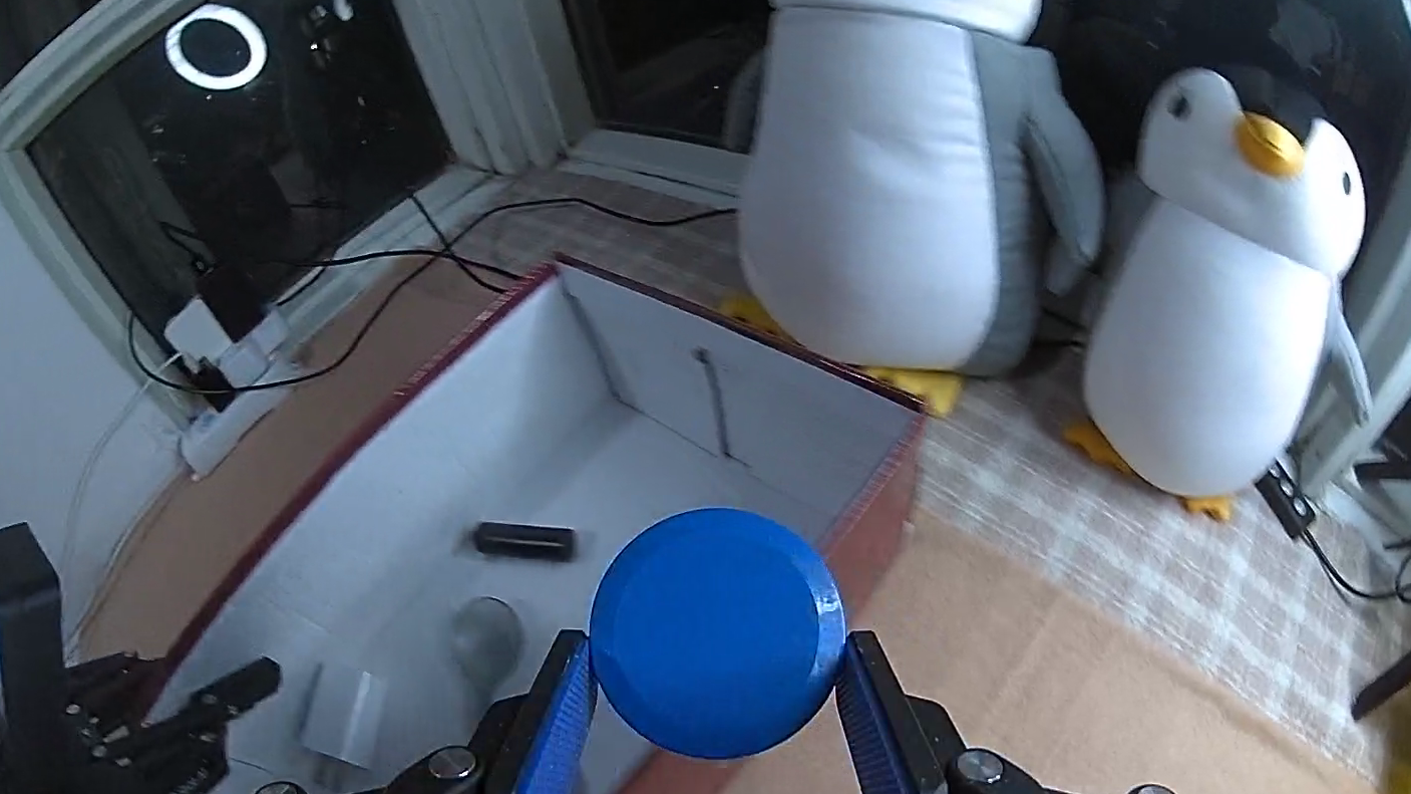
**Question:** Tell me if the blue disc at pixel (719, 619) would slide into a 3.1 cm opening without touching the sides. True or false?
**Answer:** False

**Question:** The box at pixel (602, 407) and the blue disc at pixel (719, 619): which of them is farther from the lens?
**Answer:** The box

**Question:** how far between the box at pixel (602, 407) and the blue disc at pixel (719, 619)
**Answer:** 25.4 cm

